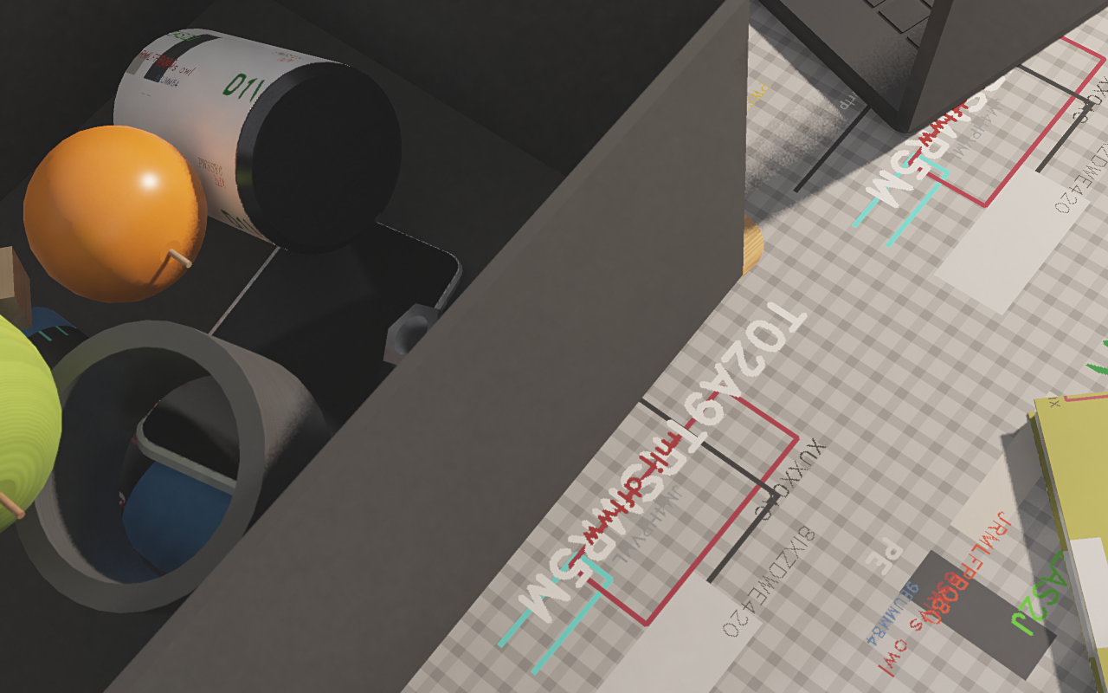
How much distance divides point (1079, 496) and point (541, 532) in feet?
0.653

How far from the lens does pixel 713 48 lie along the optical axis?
0.437 meters

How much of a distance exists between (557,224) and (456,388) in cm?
5.7

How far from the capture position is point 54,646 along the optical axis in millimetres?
540

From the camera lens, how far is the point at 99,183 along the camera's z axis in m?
0.497

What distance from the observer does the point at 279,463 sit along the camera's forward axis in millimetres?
445

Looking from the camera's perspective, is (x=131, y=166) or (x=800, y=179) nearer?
(x=131, y=166)

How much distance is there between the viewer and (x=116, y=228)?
499mm

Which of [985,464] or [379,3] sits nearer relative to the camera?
[985,464]

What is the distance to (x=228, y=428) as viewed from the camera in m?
0.512

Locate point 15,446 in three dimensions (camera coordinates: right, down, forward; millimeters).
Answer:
(-157, 29, 412)

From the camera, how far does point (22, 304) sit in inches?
21.33

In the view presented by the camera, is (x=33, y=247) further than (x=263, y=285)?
No

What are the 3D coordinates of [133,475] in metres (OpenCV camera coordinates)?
(-0.153, 0.047, 0.514)

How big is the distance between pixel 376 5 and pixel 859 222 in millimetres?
226

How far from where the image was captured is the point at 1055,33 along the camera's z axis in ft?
2.019

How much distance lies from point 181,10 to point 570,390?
307mm
